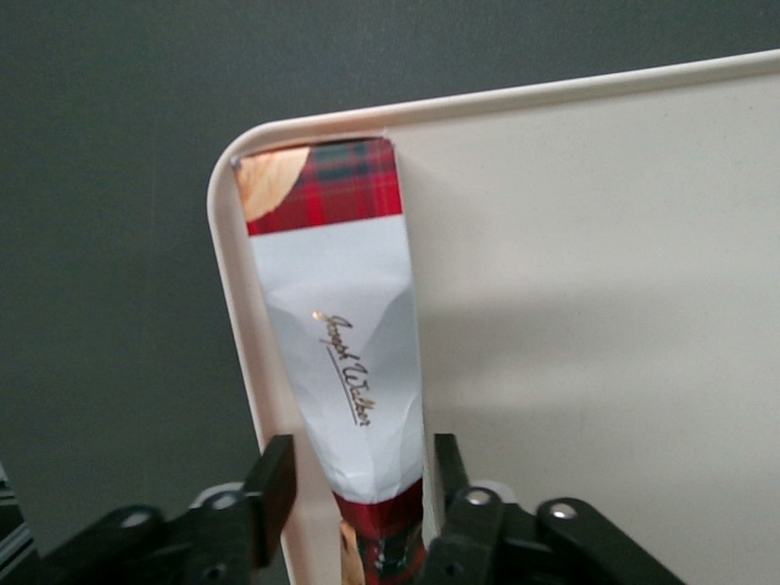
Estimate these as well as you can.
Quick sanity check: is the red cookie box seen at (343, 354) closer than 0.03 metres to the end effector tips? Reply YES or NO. NO
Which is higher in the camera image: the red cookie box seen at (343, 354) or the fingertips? the red cookie box seen at (343, 354)
